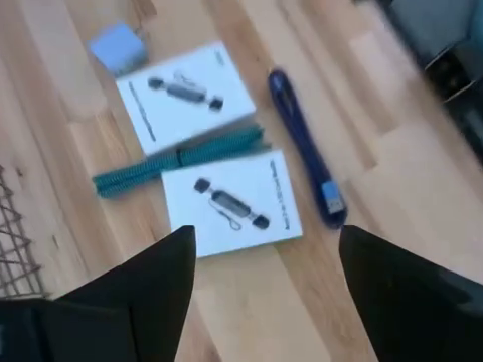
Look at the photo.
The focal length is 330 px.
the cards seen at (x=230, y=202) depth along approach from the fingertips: 0.178 m
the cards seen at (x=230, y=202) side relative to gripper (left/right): left
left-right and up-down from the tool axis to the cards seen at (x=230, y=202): left by 0.021 m, then down by 0.062 m
